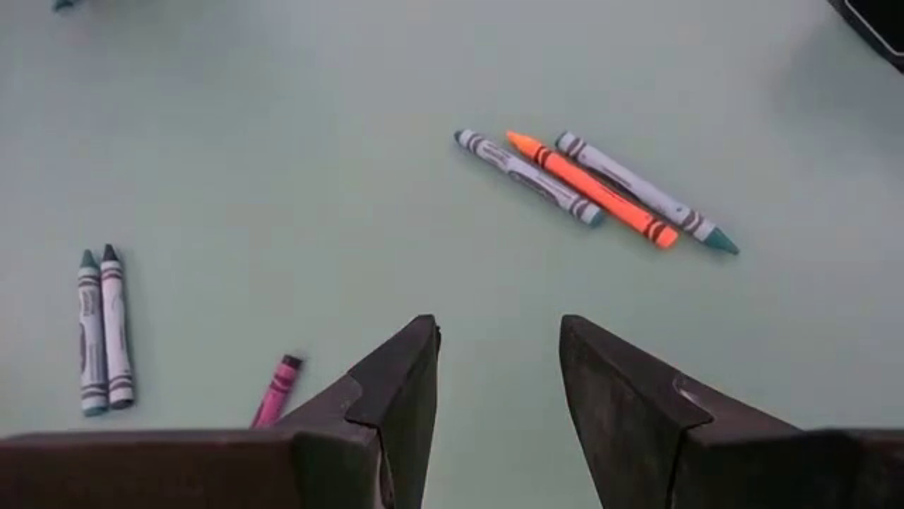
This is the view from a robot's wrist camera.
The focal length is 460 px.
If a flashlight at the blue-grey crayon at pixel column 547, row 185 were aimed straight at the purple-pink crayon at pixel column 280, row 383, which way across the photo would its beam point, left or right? left
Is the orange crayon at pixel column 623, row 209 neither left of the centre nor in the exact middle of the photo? yes
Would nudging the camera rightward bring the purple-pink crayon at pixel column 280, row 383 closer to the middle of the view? no
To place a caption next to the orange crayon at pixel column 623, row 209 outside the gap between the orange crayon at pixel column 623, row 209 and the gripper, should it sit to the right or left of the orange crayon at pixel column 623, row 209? right
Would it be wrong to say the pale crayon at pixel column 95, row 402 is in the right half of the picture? yes
